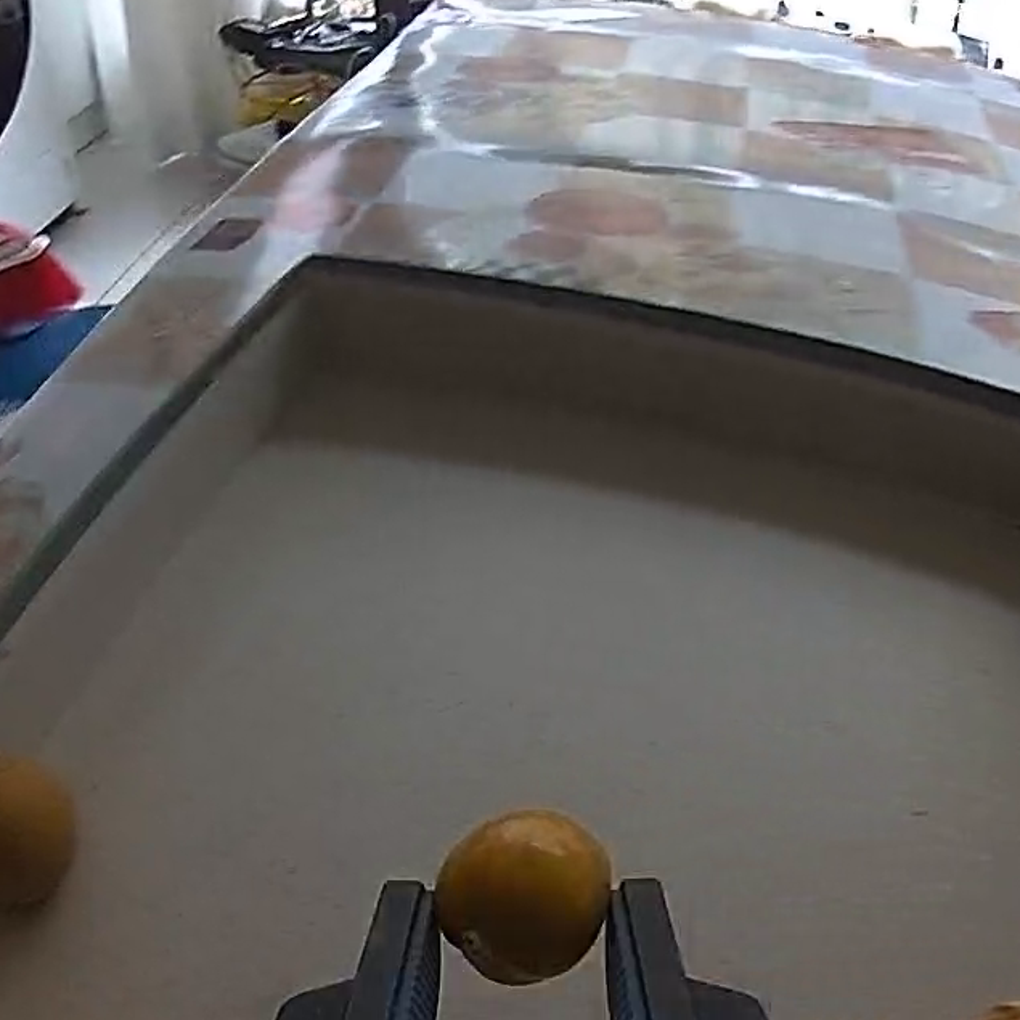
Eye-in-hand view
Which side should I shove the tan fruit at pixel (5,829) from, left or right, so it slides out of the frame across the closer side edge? right
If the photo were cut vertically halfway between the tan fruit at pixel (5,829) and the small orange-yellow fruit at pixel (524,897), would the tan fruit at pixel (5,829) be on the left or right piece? left
